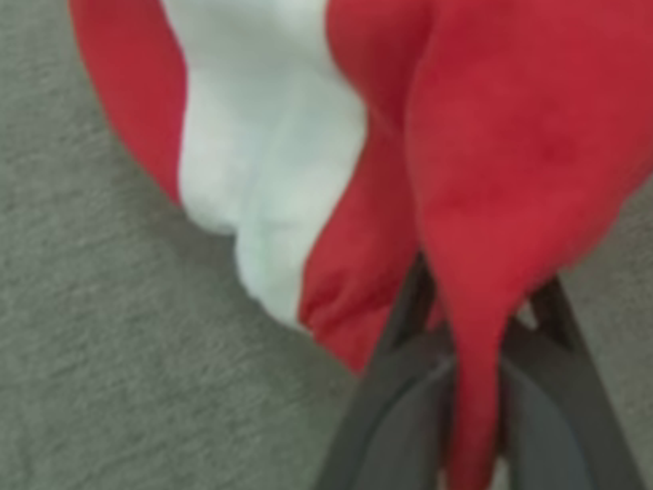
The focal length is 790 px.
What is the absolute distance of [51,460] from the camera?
5.69 inches

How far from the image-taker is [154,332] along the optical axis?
0.15m

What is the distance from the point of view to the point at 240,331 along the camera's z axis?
0.499 ft

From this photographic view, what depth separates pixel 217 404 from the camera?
14.7cm

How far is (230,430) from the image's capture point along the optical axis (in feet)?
0.48

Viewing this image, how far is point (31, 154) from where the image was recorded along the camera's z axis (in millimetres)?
169

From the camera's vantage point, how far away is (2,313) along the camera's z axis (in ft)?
0.51
